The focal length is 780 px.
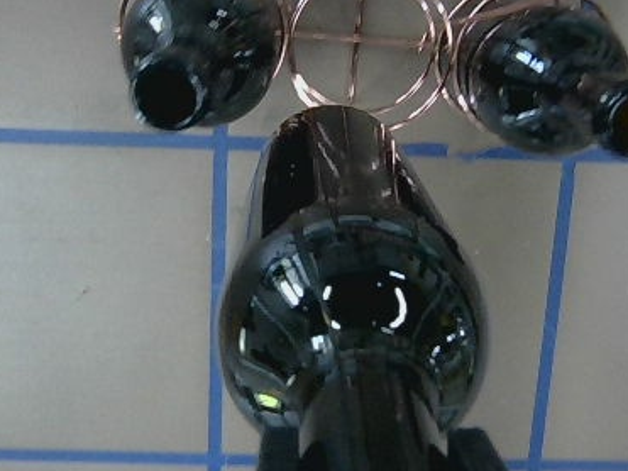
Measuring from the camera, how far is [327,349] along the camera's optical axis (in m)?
0.173

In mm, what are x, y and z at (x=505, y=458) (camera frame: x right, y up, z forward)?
(144, -167, 601)

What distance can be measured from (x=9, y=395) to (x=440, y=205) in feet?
1.112

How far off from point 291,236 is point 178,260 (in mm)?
362

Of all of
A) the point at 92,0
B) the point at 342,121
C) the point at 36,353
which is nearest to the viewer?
the point at 342,121

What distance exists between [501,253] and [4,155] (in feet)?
1.136

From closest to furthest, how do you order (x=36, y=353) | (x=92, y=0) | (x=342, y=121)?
(x=342, y=121), (x=92, y=0), (x=36, y=353)

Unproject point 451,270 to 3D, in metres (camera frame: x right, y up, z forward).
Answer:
(0.034, -0.008, 0.193)

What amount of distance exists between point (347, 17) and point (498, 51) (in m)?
0.150

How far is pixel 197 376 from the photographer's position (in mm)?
576

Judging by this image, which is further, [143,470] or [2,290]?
[143,470]

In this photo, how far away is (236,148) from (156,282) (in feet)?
0.366

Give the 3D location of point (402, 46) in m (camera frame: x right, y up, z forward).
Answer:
(0.057, 0.123, 0.502)

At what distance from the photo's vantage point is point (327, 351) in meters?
0.173

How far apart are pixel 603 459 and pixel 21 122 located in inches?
19.22

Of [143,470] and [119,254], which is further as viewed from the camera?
[143,470]

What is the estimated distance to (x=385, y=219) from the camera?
8.00 inches

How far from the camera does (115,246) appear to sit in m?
0.544

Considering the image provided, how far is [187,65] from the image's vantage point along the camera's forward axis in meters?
0.287

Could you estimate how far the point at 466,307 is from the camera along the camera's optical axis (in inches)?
7.46

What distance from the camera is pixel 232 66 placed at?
0.341 m

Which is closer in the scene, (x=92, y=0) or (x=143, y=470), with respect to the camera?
(x=92, y=0)

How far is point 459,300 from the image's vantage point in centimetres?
18.9
